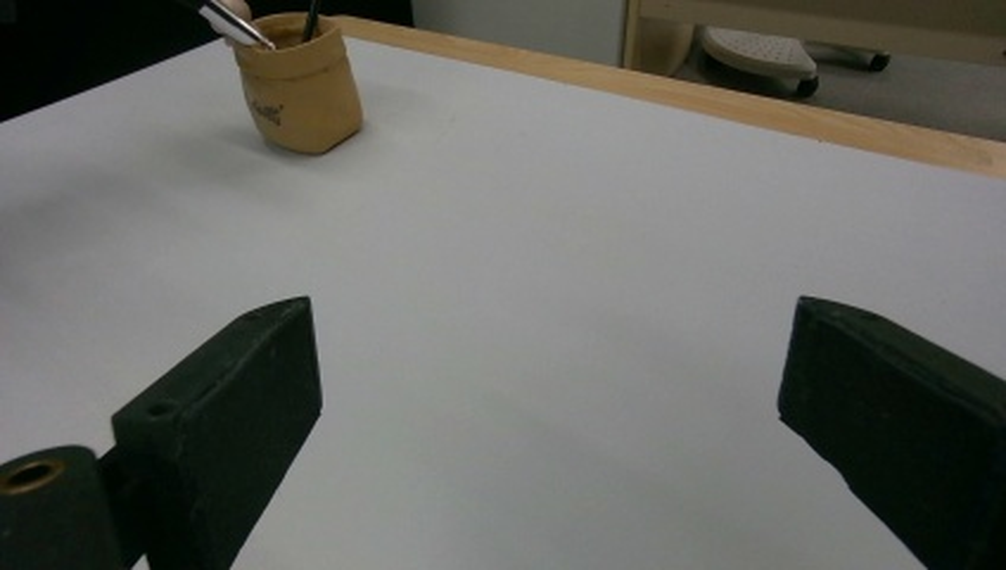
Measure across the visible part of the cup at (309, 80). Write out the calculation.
True size ≈ 7.6 cm
Edge pixels: (244, 97), (350, 71)
Size in pixels = √((350 - 244)² + (97 - 71)²) = 109 px
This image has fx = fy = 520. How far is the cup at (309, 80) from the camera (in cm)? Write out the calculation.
Distance from the camera = focal length × true size / size in pixels = 520 × 7.6 / 109 = 36.3 cm
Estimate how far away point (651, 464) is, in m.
0.199
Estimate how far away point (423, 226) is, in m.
0.313
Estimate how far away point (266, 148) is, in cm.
39.3
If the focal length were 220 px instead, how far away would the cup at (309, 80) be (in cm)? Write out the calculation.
Distance from the camera = focal length × true size / size in pixels = 220 × 7.6 / 109 = 15.3 cm
